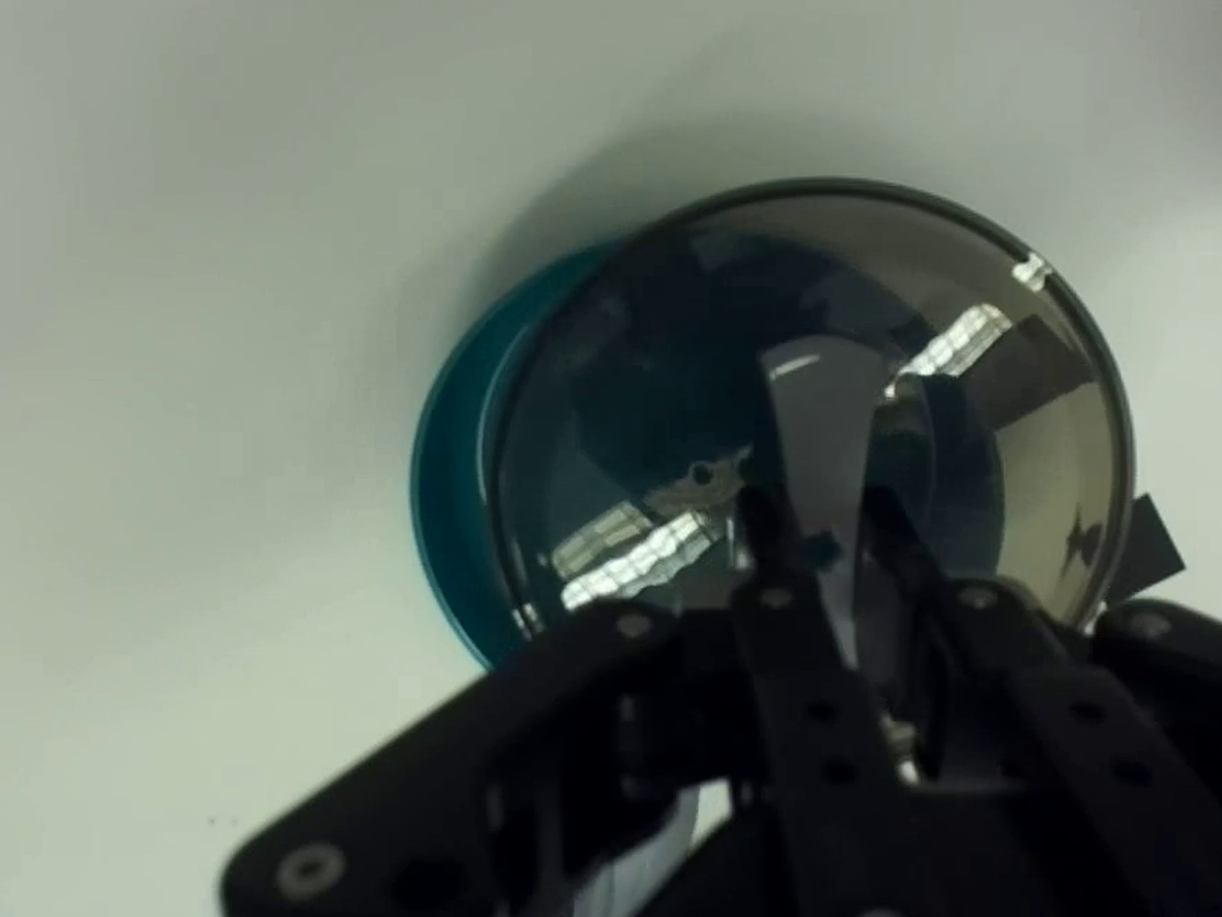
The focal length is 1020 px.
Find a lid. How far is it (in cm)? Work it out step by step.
Position in the image: (846, 284)
Edges: (496, 408), (1122, 398)
Span in pixels = sqrt((1122 - 496)**2 + (408 - 398)**2) = 626 px
Real span ~ 11.9 cm
Depth = focal length * real span / span in pixels = 1020 * 11.9 / 626 = 19.4 cm
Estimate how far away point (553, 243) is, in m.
0.207
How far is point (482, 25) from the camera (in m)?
0.193
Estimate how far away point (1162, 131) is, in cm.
18.8
